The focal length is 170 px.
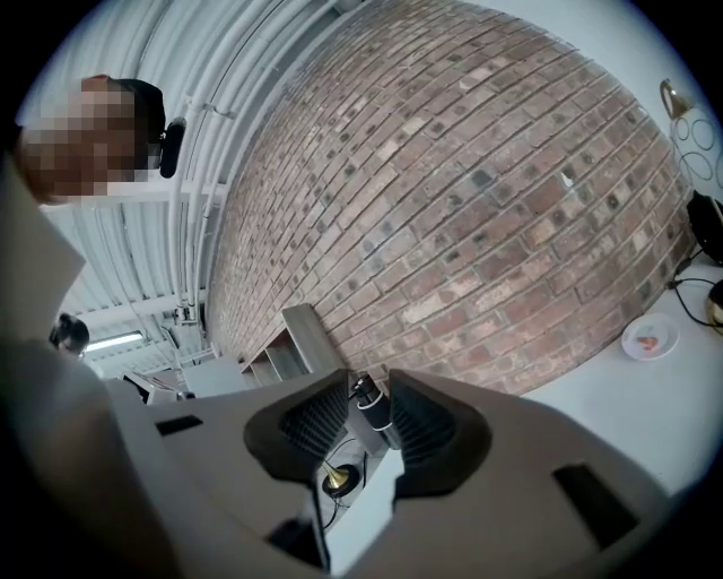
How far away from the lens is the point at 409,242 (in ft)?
1.396

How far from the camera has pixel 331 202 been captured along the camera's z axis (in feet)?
1.761

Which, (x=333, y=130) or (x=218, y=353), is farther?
(x=218, y=353)

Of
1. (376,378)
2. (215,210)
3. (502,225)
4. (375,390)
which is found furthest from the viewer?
(215,210)

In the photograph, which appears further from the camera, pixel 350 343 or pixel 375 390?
pixel 350 343

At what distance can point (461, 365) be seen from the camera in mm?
399

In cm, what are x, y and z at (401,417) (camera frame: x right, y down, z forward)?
(2.2, 7.9, 8.8)

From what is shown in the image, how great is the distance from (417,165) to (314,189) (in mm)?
377

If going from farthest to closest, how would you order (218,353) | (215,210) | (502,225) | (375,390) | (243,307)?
(218,353)
(215,210)
(243,307)
(375,390)
(502,225)

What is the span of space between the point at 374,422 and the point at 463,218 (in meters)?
0.591

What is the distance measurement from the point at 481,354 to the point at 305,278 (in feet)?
2.106

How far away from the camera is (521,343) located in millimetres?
313

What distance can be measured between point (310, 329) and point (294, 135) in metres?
0.858

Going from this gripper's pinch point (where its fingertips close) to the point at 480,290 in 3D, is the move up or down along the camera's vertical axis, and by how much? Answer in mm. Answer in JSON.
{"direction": "up", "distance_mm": 48}

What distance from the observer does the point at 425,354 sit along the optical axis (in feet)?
1.475

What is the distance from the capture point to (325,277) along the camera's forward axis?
0.600 meters

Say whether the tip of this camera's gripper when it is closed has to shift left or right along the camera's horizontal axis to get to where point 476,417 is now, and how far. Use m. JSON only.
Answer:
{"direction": "right", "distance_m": 0.048}

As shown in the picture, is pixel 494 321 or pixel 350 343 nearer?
pixel 494 321

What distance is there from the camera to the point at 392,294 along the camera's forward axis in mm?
475

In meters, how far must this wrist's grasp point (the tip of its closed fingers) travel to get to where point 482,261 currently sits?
0.379

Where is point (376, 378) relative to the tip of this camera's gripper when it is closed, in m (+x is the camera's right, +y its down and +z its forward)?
(0.048, 0.260, 0.446)

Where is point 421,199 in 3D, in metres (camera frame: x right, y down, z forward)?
(0.143, -0.221, 0.389)

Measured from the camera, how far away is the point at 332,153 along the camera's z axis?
1.649ft

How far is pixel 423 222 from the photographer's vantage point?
39.8 cm

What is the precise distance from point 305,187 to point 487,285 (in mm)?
688

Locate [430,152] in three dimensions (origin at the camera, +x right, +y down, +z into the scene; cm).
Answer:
(16.7, -34.5, 35.1)

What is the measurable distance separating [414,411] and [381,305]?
423mm
